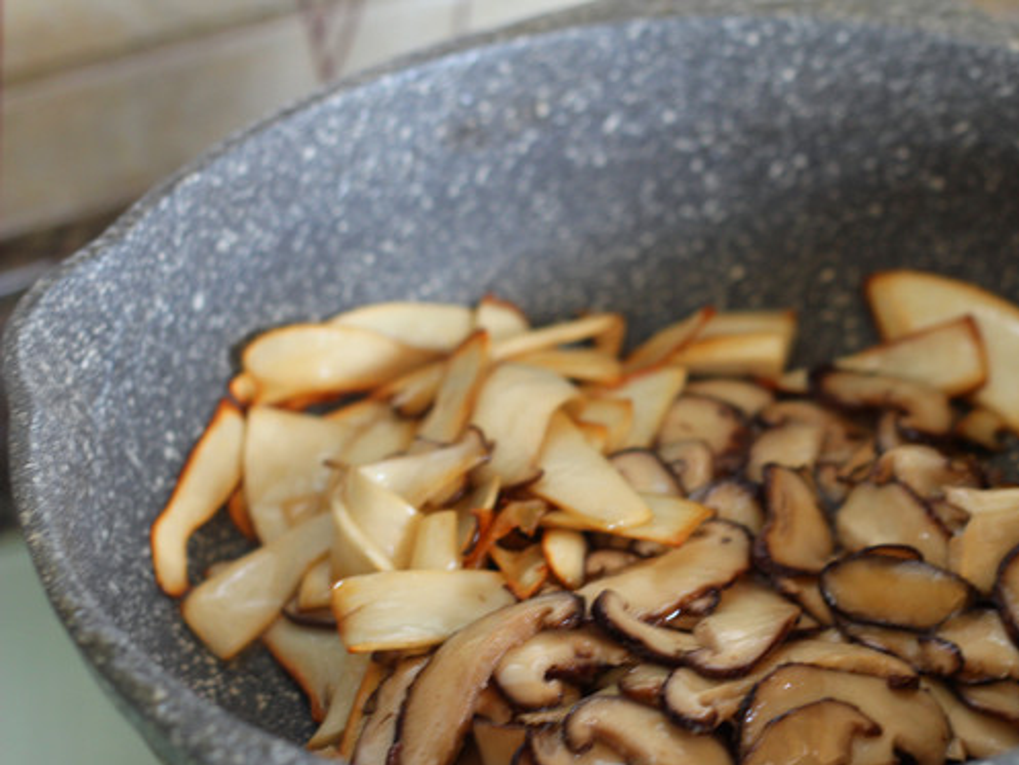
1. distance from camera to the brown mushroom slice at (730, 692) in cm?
38.4 cm
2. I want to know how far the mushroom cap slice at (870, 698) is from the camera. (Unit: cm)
37.7 cm
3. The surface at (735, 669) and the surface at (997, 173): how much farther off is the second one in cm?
9.4 cm
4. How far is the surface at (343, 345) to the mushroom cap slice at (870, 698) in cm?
16.9 cm
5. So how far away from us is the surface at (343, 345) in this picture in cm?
47.1 cm
